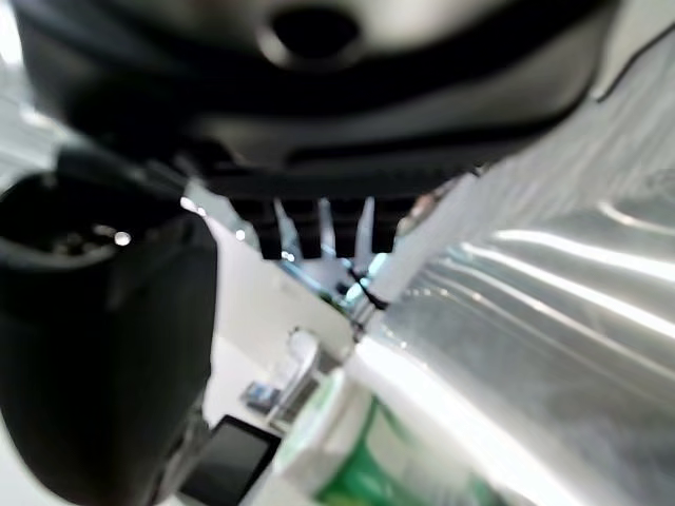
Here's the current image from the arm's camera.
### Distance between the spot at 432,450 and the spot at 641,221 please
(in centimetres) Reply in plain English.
Just about 20.9 cm.

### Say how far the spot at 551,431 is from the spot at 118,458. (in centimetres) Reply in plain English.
19.7 cm or so.

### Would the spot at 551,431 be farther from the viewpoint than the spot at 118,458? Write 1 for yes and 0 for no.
1

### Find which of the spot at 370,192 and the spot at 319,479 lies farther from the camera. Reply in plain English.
My answer is the spot at 319,479.

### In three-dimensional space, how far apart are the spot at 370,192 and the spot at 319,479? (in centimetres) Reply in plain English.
About 11.0 cm apart.

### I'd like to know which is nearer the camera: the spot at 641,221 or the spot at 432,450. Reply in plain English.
Closer: the spot at 432,450

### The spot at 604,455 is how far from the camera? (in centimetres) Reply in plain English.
Roughly 13.3 cm from the viewpoint.

